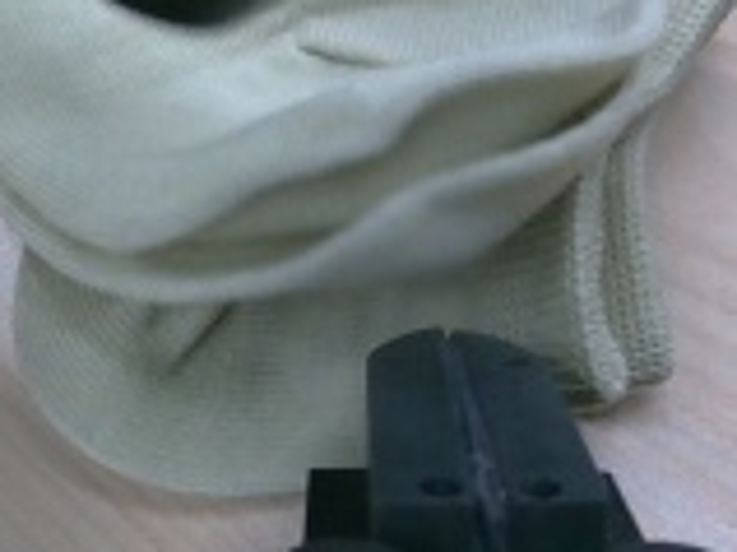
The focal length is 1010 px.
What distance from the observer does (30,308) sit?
11.2 centimetres

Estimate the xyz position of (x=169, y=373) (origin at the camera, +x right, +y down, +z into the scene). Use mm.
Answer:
(-21, 10, 107)

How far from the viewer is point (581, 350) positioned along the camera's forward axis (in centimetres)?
10.1

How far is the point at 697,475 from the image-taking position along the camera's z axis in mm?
111

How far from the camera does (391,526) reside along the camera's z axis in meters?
0.067

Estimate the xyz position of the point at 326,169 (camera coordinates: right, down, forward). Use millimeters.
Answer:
(-4, -10, 101)

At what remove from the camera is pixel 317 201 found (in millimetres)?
103

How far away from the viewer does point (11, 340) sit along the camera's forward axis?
0.121 metres

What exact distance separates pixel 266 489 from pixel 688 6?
0.072m

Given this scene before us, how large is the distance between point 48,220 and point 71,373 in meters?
0.017

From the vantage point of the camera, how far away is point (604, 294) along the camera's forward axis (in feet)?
0.345

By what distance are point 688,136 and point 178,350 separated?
0.240 feet

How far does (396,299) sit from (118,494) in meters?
0.037

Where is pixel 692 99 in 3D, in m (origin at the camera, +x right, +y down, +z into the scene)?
(0.044, -0.023, 0.138)

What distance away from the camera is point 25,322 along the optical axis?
11.2 cm

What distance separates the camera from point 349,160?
0.101m

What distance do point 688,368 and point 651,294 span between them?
1.7 cm
